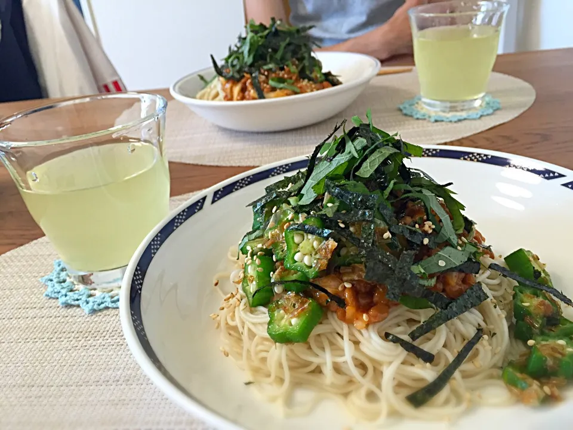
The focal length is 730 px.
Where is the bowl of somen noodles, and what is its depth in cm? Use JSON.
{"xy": [276, 82], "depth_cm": 75.6}
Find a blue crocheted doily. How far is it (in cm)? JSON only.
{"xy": [452, 117], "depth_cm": 74.0}
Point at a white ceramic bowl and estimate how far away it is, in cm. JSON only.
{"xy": [282, 106], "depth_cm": 69.6}
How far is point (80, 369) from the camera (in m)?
0.488
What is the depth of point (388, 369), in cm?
46.8
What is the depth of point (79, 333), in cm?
51.4
